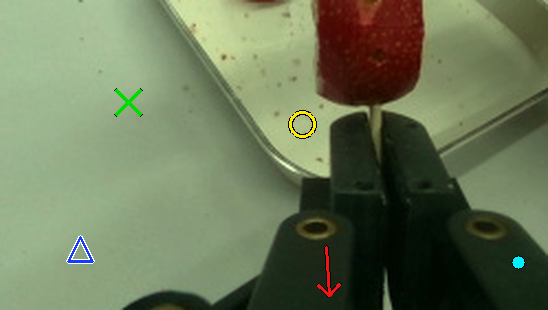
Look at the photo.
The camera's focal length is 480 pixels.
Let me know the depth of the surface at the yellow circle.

16.7 cm

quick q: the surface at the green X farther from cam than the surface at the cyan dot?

Yes

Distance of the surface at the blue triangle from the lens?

13.9 cm

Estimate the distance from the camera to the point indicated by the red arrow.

5.8 cm

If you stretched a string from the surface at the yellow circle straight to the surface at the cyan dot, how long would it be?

11.2 cm

